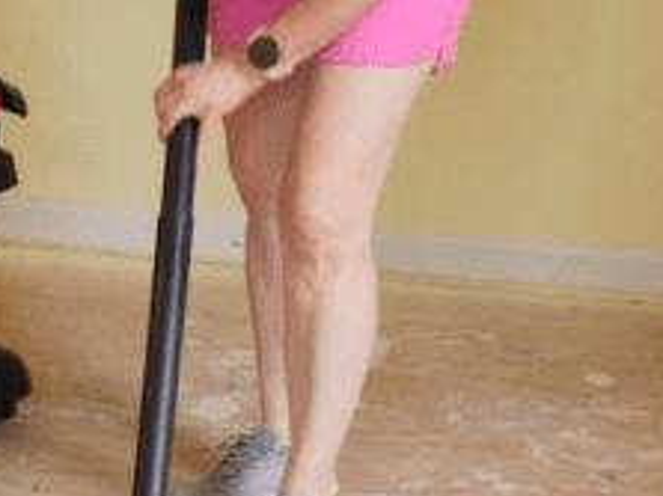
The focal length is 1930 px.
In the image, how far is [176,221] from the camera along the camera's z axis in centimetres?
183

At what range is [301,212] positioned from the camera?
2.03m

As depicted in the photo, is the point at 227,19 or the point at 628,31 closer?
the point at 227,19

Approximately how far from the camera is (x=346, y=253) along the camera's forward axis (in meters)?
2.06

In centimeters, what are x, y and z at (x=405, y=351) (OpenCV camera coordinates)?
(11, 16, 295)

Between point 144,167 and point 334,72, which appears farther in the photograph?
point 144,167

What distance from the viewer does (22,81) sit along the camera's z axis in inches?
131

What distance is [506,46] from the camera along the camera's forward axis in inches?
125

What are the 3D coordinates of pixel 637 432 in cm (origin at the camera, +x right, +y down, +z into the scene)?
(42, 25, 265)

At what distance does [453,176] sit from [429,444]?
2.58 ft

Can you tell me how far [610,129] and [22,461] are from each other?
1.22 metres

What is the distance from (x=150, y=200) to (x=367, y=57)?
141 centimetres

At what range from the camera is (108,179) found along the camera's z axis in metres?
3.36

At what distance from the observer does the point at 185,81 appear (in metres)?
1.78

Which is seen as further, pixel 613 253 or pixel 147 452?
pixel 613 253

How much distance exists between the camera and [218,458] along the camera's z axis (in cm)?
252

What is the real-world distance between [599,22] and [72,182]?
0.95 meters

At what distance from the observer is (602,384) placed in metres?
2.83

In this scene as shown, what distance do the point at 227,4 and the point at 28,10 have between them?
49.1 inches

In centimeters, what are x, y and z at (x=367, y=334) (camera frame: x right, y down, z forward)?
(4, 9, 211)

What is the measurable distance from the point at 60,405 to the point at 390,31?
95 centimetres
